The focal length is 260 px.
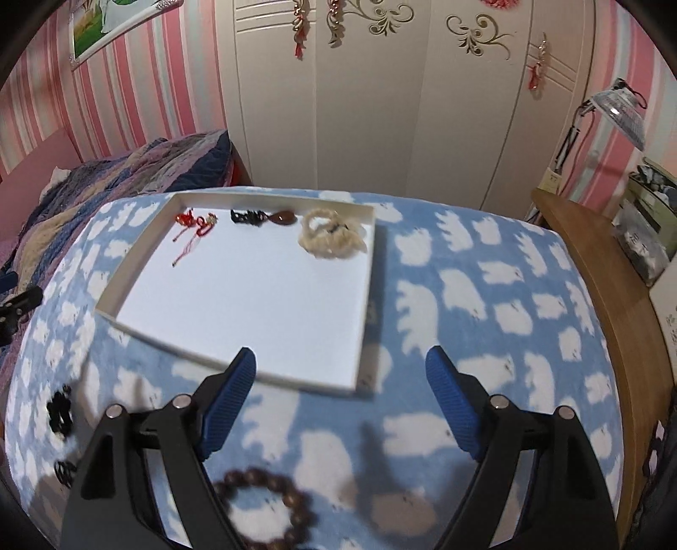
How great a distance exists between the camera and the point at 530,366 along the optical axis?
0.758 feet

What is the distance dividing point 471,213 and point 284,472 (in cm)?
44.8

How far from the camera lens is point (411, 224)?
1.212ft

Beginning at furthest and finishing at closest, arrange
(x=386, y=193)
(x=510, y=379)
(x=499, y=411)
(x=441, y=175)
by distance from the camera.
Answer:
(x=386, y=193)
(x=441, y=175)
(x=510, y=379)
(x=499, y=411)

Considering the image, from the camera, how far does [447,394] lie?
8.7 cm

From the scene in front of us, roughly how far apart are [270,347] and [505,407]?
8.77 inches

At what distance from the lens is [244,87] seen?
0.78m

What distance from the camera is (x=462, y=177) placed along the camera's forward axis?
1.02 m

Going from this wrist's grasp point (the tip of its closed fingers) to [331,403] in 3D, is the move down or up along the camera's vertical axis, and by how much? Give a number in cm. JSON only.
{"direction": "down", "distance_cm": 7.8}

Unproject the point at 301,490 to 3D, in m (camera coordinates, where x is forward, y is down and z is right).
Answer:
(0.165, 0.181, -0.032)

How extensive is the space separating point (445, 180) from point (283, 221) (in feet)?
3.17

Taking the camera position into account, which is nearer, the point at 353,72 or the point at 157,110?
the point at 353,72

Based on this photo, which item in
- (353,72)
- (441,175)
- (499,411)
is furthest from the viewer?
(441,175)

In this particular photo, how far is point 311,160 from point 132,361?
1.04m

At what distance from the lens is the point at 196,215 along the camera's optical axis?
0.37 meters

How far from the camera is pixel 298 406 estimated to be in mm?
214

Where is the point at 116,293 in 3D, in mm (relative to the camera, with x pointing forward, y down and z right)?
(255, 22, -301)

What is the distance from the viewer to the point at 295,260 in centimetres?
31.7

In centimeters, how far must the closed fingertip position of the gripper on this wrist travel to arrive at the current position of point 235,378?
5.7

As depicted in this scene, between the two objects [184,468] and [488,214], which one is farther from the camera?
[488,214]

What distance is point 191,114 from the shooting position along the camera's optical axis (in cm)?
133.3

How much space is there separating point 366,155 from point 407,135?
198 mm

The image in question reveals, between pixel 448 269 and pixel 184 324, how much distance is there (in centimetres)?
33.0

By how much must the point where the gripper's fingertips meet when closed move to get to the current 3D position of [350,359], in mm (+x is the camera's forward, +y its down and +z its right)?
(115, 43, 10)

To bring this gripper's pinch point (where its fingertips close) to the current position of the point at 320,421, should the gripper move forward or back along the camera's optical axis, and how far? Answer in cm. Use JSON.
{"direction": "forward", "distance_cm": 7.8}

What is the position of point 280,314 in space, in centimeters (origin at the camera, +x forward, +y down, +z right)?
(27.1, 3.9, -6.3)

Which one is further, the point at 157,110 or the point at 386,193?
the point at 157,110
